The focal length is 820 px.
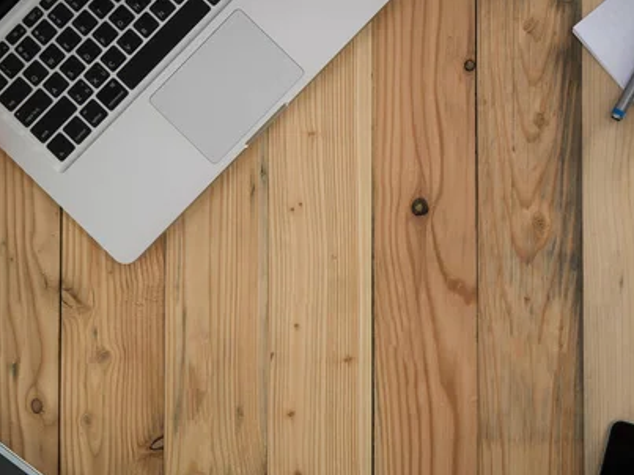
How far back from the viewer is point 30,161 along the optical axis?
2.74ft

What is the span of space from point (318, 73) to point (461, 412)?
0.39 meters

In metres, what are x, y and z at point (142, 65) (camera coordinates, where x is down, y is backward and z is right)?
(-0.17, -0.83, -0.18)

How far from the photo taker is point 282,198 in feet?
2.91

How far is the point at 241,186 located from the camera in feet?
2.92

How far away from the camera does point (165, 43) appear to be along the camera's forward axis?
2.74 feet

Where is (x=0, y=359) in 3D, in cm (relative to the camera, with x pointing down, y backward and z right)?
(13, -89, -34)

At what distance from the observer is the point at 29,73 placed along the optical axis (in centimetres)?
83

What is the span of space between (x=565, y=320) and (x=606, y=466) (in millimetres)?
159

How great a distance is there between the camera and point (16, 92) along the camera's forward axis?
83 cm

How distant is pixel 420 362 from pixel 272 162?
27 centimetres

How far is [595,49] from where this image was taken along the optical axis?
2.87 feet

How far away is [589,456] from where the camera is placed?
2.87 ft

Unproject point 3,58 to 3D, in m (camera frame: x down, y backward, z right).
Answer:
(-0.18, -0.83, -0.31)

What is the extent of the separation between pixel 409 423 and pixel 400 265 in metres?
0.17

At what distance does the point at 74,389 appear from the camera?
35.0 inches

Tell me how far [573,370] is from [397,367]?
19cm

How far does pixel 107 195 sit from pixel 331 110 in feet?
0.82
